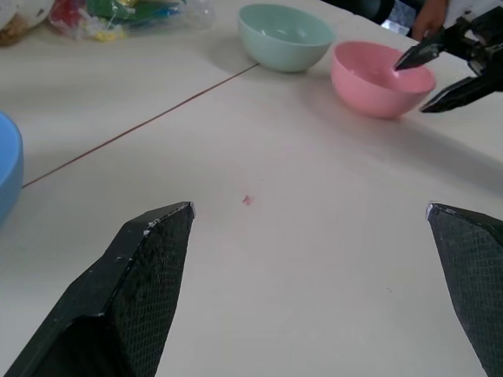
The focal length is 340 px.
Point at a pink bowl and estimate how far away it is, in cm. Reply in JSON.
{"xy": [383, 76], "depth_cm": 43.9}
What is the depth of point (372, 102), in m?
0.37
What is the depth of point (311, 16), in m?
0.47
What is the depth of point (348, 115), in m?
0.41
